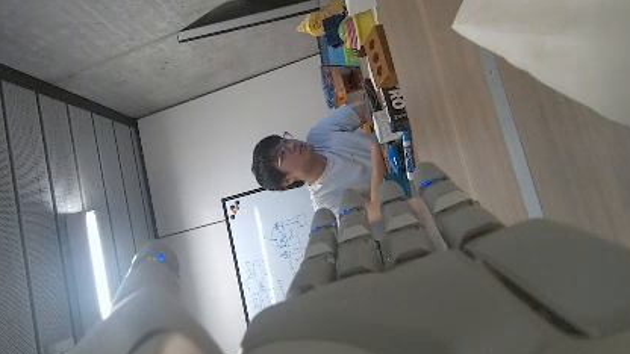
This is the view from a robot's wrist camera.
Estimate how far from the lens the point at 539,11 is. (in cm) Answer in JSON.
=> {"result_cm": 17.4}
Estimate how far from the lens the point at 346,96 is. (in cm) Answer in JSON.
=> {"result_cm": 197.3}
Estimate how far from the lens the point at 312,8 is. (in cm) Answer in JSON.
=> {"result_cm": 88.4}
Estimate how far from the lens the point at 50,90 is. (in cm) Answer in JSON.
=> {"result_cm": 165.9}
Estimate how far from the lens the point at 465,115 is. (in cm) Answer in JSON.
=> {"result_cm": 32.4}
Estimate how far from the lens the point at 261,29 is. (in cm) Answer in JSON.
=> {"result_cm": 187.5}
